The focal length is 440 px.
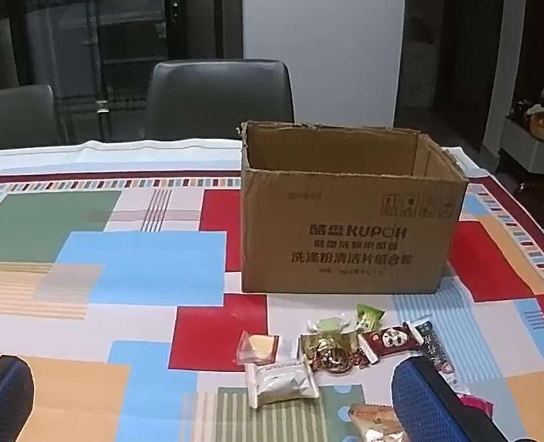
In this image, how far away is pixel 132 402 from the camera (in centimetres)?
34.3

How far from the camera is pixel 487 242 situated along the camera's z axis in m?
0.587

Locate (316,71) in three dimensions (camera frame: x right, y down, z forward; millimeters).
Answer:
(173, -541, 1517)

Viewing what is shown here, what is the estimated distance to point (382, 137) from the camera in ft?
1.728

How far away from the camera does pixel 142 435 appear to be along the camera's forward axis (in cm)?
31.6

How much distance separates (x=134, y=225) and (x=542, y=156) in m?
2.321

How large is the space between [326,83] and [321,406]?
1.369 meters

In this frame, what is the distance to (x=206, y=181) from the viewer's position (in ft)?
2.305

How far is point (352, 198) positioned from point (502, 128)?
2616mm

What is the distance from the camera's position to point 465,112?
3061mm

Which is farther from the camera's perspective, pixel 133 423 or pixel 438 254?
pixel 438 254

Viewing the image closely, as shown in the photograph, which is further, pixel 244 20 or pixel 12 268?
pixel 244 20

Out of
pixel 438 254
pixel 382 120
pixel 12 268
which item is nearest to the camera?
pixel 438 254

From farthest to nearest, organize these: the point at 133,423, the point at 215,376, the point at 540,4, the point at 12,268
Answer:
the point at 540,4 → the point at 12,268 → the point at 215,376 → the point at 133,423

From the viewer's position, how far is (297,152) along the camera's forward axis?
0.535m

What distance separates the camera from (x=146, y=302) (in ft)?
1.483

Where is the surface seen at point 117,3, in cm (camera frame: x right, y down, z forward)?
(-55.7, -82.9, 142.5)

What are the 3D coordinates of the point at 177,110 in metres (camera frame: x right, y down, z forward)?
(-0.237, -0.286, 1.074)

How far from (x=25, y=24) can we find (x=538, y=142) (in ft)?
8.383

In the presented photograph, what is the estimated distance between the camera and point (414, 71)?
11.265 ft

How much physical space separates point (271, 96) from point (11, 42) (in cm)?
118.5

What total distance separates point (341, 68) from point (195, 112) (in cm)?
68.9

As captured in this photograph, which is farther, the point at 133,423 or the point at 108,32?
the point at 108,32
